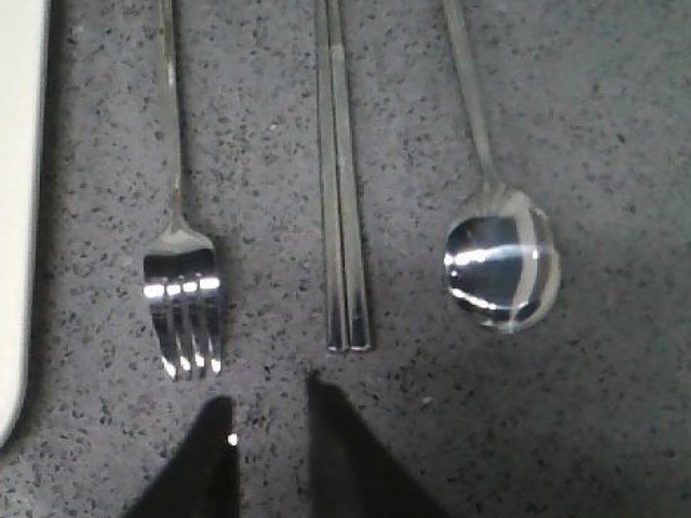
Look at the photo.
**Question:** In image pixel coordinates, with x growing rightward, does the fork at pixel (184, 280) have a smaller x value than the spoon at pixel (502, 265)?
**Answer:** yes

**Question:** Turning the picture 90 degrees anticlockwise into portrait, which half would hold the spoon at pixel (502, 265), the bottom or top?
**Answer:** top

